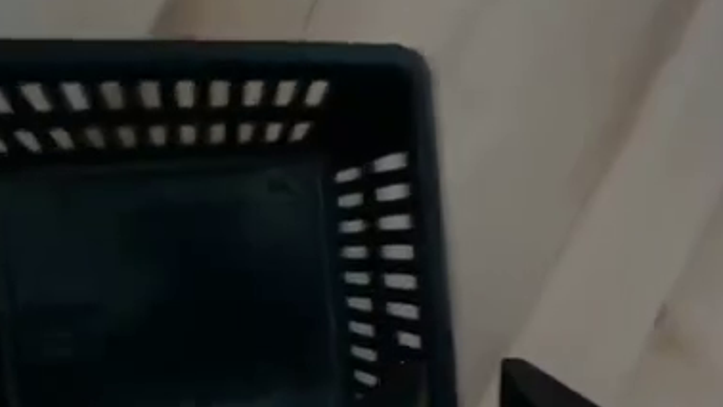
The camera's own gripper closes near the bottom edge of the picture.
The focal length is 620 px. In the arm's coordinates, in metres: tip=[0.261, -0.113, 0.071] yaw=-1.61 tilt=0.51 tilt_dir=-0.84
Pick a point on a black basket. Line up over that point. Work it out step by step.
Black basket: pixel (123, 230)
Going straight down, the gripper lands at: (358, 349)
Gap right in the picture: about -0.061 m
Gap up in the picture: about 0.033 m
Picture right, in the arm's axes = (cos(yaw), sin(yaw)) = (cos(-1.61), sin(-1.61)) = (-0.039, -0.999)
Picture up, in the arm's axes = (-sin(yaw), cos(yaw)) = (0.999, -0.039)
Move = gap right * picture right + gap up * picture up = -0.061 * (-0.039, -0.999) + 0.033 * (0.999, -0.039) = (0.035, 0.060) m
Target = tip + move = (0.261, -0.113) + (0.035, 0.060) = (0.296, -0.053) m
Distance to move = sqrt(0.035^2 + 0.060^2) = 0.069 m
Lined up before moving (within 0.02 m)? 0.069 >= 0.02, so no
